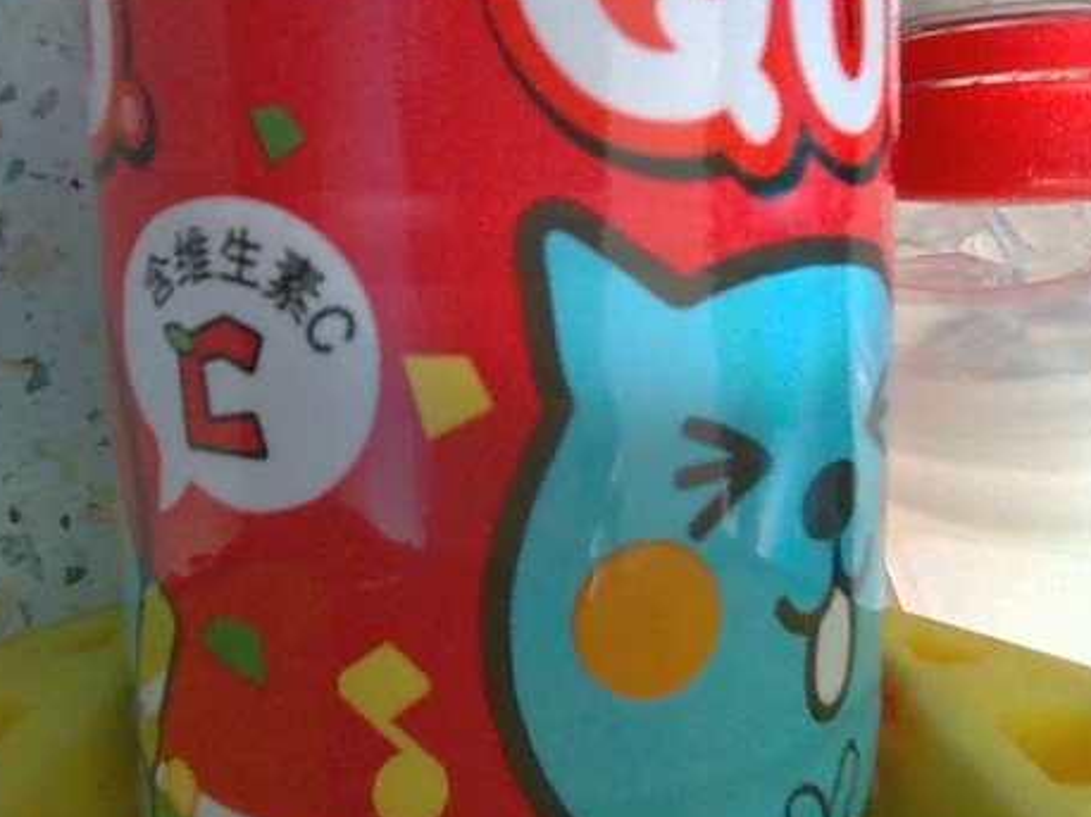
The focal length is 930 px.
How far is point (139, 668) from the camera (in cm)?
6.1
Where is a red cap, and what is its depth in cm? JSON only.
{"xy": [1035, 105], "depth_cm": 7.9}
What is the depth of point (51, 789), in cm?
6.2
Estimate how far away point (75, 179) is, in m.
0.091
